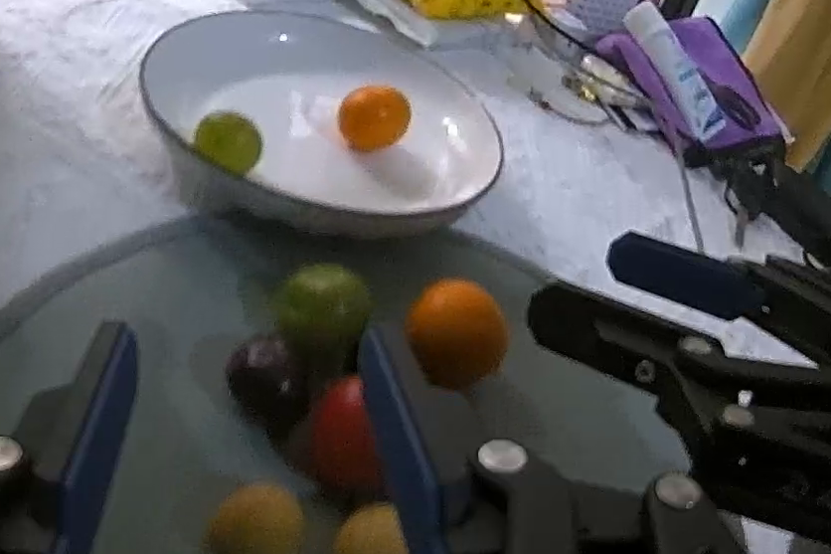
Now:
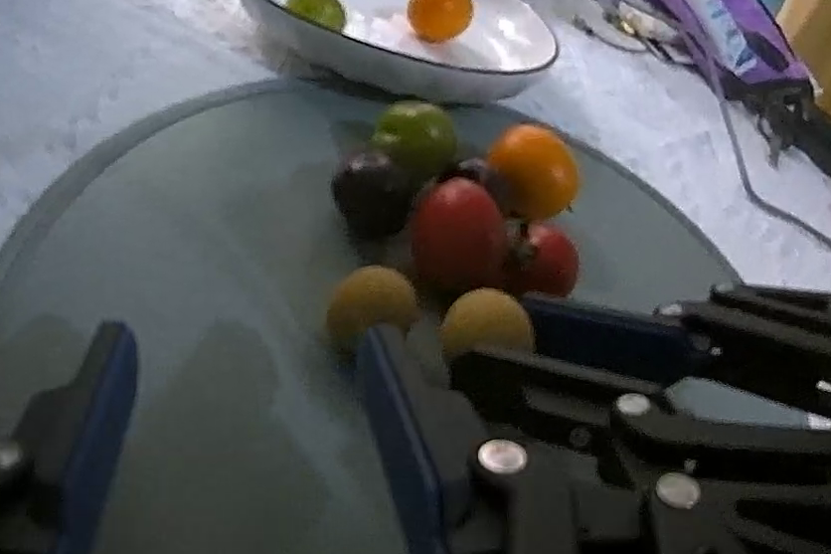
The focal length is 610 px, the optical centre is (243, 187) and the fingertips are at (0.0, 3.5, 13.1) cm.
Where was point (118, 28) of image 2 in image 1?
[20, 156]
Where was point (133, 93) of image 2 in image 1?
[29, 248]
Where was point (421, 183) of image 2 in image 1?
[319, 380]
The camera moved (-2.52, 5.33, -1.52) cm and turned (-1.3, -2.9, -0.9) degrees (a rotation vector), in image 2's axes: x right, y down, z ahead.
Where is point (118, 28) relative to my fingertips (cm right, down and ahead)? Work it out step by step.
In image 1: (20, 156)
Lens distortion: small
Without the rotation = (20, 156) rotated by (1.3, 2.9, 0.9) degrees = (55, 140)
Disparity in y = 140 - 28 = 112 px
Pixels from centre = 140 - 187 = -47 px
Depth = (focal length × move down - pixels from centre × move ahead) / disparity = (610 × 5.33 - (-47) × (-1.52)) / 112 = (3251.3 - 71.44) / 112 = 3179.86 / 112 = 28.4 cm
Right of the camera ≈ -6.1 cm
Down from the camera ≈ -7.7 cm
From the fingertips = (right, down, depth) - fingertips = (-6.1, -7.7, 28.4) - (0.0, 3.5, 13.1) = (-6.1, -11.2, 15.3) cm
Between the fingers? no
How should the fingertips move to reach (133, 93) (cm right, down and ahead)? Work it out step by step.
In image 1: (29, 248)
Lens distortion: small
Without the rotation = (29, 248) rotated by (1.3, 2.9, 0.9) degrees = (63, 230)
Disparity in y = 230 - 93 = 137 px
Pixels from centre = 230 - 187 = 43 px
Depth = (focal length × move down - pixels from centre × move ahead) / disparity = (610 × 5.33 - 43 × (-1.52)) / 137 = (3251.3 - (-65.36)) / 137 = 3316.66 / 137 = 24.2 cm
Right of the camera ≈ -4.5 cm
Down from the camera ≈ -3.8 cm
From the fingertips = (right, down, depth) - fingertips = (-4.5, -3.8, 24.2) - (0.0, 3.5, 13.1) = (-4.5, -7.3, 11.1) cm
Between the fingers? no
